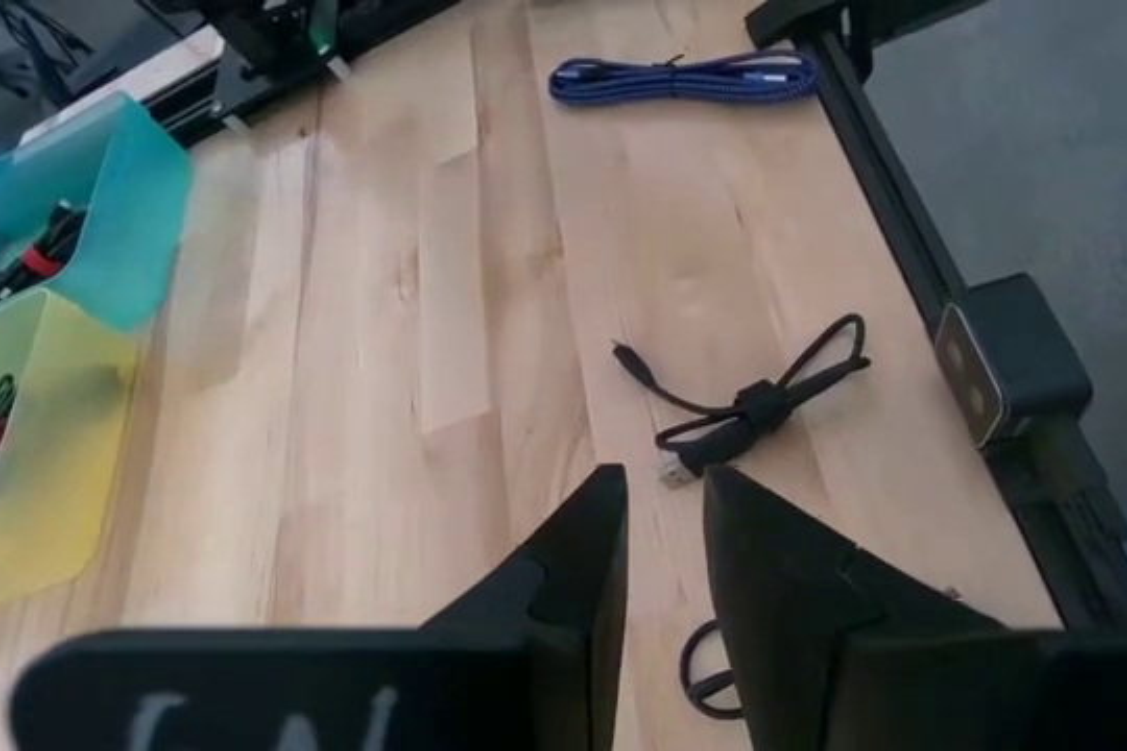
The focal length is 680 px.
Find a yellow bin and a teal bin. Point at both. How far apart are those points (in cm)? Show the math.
Yellow bin: at (13, 549), depth ≈ 36.8 cm
Teal bin: at (107, 163), depth ≈ 48.2 cm
Offset in the image plane ≈ 25.2 cm
Depth offset = 48.2 - 36.8 = 11.4 cm
Straight-line distance = √(offset in the image plane² + depth offset²) = √(25.2² + 11.4²) = 27.7 cm
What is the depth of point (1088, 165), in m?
1.114
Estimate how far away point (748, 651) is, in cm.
8.4
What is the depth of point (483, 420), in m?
0.340
